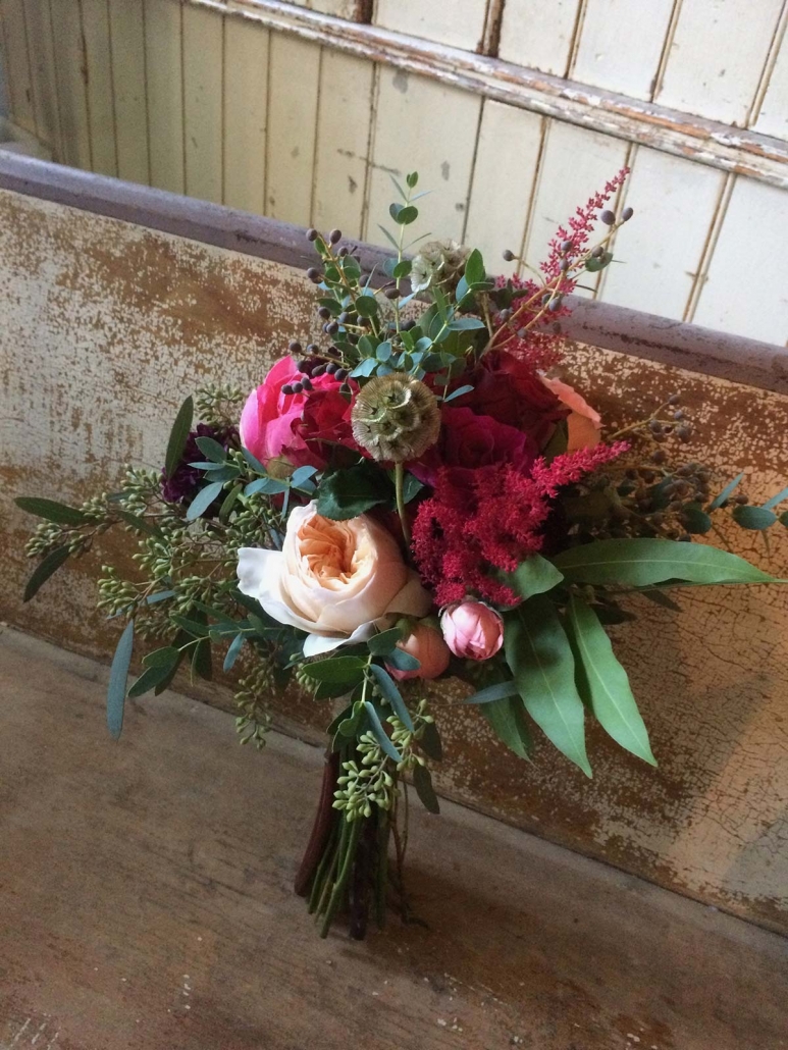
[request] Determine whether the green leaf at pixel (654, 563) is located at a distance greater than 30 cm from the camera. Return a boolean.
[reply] True
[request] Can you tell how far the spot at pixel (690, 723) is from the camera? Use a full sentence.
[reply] The camera sees the spot at pixel (690, 723) at a depth of 85.0 cm.
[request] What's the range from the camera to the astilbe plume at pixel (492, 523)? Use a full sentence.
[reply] The estimated depth of the astilbe plume at pixel (492, 523) from the camera is 58.9 cm.
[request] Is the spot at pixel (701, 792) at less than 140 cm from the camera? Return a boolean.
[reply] True
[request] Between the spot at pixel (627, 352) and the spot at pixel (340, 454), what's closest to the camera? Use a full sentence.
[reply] Weighing the spot at pixel (627, 352) against the spot at pixel (340, 454) for camera distance, the nearer is the spot at pixel (340, 454).
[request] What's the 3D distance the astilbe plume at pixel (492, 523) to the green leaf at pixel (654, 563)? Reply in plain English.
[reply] Straight-line distance, the astilbe plume at pixel (492, 523) to the green leaf at pixel (654, 563): 8.9 cm.
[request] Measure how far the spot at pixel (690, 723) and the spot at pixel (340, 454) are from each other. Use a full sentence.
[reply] The straight-line distance between the spot at pixel (690, 723) and the spot at pixel (340, 454) is 36.7 cm.
